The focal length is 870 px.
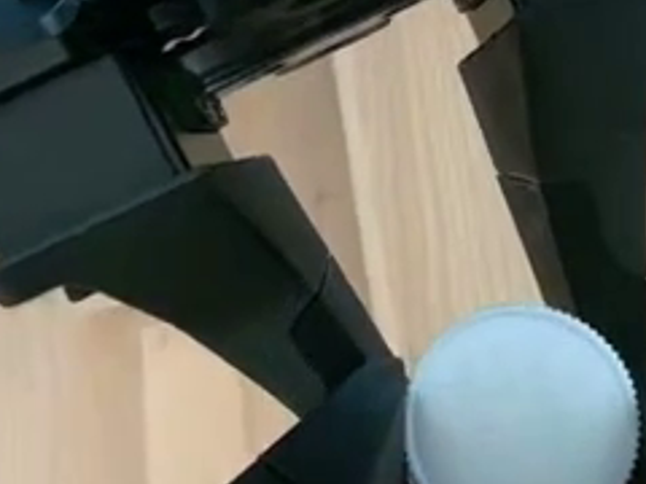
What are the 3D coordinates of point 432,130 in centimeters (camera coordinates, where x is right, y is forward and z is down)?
(5.0, 38.8, -5.0)

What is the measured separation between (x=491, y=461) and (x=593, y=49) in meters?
0.05

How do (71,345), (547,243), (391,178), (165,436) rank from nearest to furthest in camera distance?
(547,243) < (391,178) < (165,436) < (71,345)

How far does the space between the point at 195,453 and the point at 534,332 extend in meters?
0.33

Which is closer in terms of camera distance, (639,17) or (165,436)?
(639,17)

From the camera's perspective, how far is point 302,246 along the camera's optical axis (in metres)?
0.12

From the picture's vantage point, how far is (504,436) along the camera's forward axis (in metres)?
0.10

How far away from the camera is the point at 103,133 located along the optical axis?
4.07 inches

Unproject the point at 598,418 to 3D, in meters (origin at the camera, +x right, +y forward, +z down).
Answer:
(0.030, 0.093, 0.019)

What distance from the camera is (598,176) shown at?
109 mm

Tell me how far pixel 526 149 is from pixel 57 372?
371 millimetres

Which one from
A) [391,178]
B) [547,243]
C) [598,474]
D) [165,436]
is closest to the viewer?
[598,474]

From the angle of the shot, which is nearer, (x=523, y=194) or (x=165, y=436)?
(x=523, y=194)

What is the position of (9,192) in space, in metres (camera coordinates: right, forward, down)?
(-0.035, 0.104, -0.006)

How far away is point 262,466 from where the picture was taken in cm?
7.7

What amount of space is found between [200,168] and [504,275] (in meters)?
0.26

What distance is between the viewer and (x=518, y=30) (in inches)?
4.01

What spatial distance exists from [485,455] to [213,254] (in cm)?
4.0

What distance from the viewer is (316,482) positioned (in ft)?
0.24

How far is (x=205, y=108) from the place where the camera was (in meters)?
0.12

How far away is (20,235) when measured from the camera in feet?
0.34

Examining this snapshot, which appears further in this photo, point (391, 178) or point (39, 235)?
point (391, 178)
